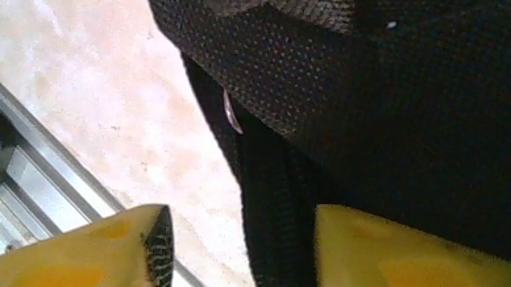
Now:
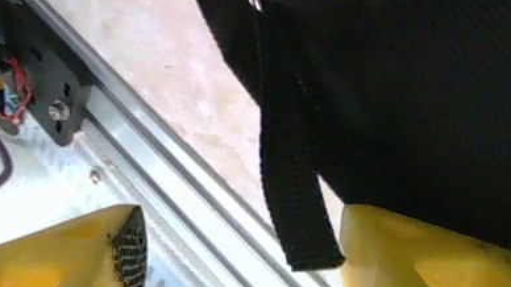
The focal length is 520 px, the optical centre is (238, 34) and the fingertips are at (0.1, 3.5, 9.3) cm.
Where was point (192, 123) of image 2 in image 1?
[140, 190]
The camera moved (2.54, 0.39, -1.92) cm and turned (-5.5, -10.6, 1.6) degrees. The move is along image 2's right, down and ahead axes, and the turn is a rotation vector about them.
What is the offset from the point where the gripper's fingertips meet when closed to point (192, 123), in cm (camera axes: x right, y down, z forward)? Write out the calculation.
Same point in image 1: (140, 190)
Lens distortion: small
With the camera's turn undone = (140, 190) rotated by (5.5, 10.6, -1.6) degrees = (242, 136)
Parallax in x = 242 - 192 = 50 px
Pixels from centre = 242 - 238 = 4 px
Depth = (focal length * move right - pixels from centre * move ahead) / parallax = (520 * 2.54 - 4 * (-1.92)) / 50 = (1320.8 - (-7.68)) / 50 = 1328.48 / 50 = 26.6 cm
Right of the camera = (x - centre x) * depth / focal length = (192 - 238) * 26.6 / 520 = -2.4 cm
Down from the camera = (y - centre y) * depth / focal length = (123 - 34) * 26.6 / 520 = 4.6 cm
From the fingertips = (right, down, depth) - fingertips = (-2.4, 4.6, 26.6) - (0.1, 3.5, 9.3) = (-2.5, 1.1, 17.3) cm
Would closing now pinch that exact spot? no
